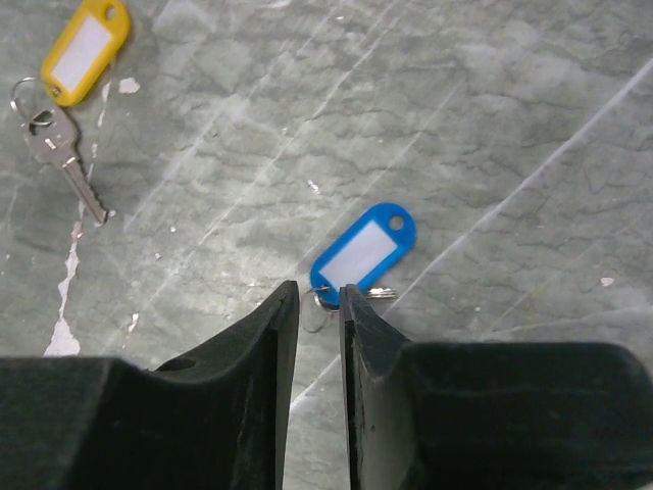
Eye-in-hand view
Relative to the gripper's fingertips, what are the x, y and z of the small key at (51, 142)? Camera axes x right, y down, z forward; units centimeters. [-11.7, -5.9, 1.9]
